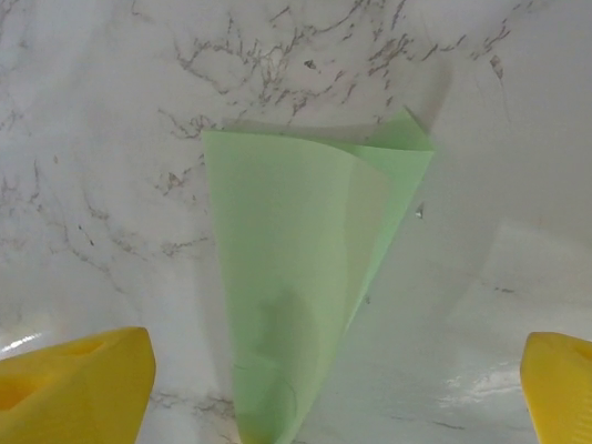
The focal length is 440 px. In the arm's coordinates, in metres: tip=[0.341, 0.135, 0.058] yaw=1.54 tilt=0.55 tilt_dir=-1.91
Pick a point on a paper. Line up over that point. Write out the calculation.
Paper: at (298, 281)
Where the gripper would land: (416, 269)
Gap right in the image ≈ -0.043 m
Gap up in the image ≈ -0.015 m
Image right, in the arm's axes = (cos(yaw), sin(yaw)) = (cos(1.54), sin(1.54)) = (0.031, 1.000)
Image up, in the arm's axes = (-sin(yaw), cos(yaw)) = (-1.000, 0.031)
Move = gap right × image right + gap up × image up = -0.043 × (0.031, 1.000) + (-0.015) × (-1.000, 0.031) = (0.014, -0.043) m
New position = tip + move = (0.341, 0.135) + (0.014, -0.043) = (0.355, 0.092) m
Distance to move = √(0.014² + (-0.043)²) = 0.045 m
Lined up before moving (within 0.02 m)? 0.045 ≥ 0.02, so no
